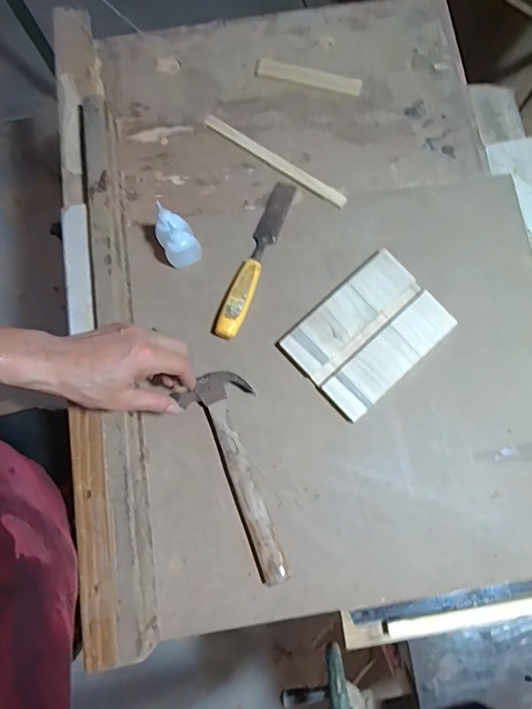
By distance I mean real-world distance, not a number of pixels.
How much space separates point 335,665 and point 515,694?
0.734ft

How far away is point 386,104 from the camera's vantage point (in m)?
0.677

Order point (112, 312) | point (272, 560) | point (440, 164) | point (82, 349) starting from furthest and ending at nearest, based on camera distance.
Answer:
point (440, 164) > point (112, 312) > point (272, 560) > point (82, 349)

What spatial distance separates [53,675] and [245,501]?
270mm

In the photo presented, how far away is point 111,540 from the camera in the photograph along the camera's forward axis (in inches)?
19.40

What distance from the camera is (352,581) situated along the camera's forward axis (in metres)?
0.520

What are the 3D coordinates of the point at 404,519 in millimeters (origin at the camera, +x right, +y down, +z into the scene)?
(172, 205, 534)

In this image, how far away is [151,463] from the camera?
22.42 inches

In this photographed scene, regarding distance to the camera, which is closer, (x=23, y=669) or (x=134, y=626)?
(x=23, y=669)

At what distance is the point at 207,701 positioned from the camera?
4.246ft

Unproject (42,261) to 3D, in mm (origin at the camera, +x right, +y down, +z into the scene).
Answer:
(-852, -354, 1791)

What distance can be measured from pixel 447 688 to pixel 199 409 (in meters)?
0.457

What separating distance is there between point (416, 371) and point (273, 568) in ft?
0.983

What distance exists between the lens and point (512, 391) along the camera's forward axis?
0.558 metres

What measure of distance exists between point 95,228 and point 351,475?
453mm

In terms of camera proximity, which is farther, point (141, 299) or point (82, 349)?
point (141, 299)

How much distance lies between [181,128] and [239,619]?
682 mm

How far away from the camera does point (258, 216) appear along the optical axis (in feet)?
2.091

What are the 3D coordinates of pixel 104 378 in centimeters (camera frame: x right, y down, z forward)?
(-14.9, 2.3, 43.0)

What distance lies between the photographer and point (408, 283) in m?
0.587

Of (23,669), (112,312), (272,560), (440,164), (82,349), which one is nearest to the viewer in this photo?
(23,669)

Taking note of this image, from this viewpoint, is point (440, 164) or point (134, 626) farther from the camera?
point (440, 164)

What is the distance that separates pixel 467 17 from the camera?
162.4 centimetres
